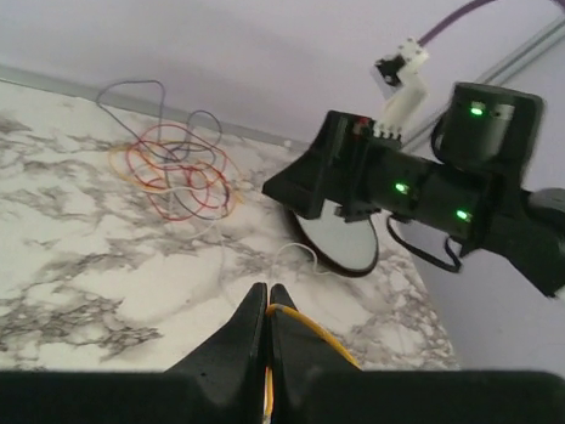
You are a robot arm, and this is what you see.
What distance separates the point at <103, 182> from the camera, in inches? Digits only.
22.1
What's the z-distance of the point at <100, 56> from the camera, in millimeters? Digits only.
609
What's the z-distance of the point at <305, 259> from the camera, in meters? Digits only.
0.720
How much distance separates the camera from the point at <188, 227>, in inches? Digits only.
23.9
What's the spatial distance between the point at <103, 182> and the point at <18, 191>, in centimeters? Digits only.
9.7
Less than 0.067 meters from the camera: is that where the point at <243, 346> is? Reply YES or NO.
NO.
